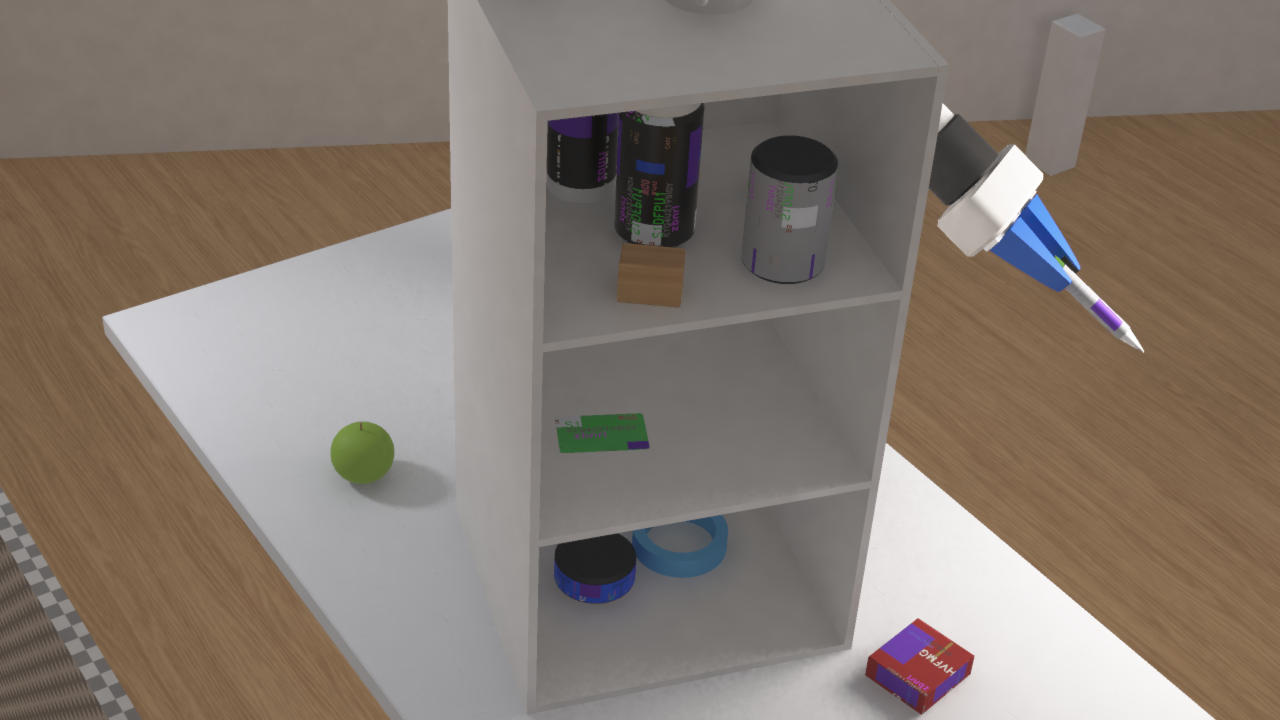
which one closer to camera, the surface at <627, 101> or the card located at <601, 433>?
The surface at <627, 101>.
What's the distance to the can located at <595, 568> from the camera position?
Around 1.87 meters.
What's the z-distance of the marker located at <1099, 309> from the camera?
Around 1.88 meters.
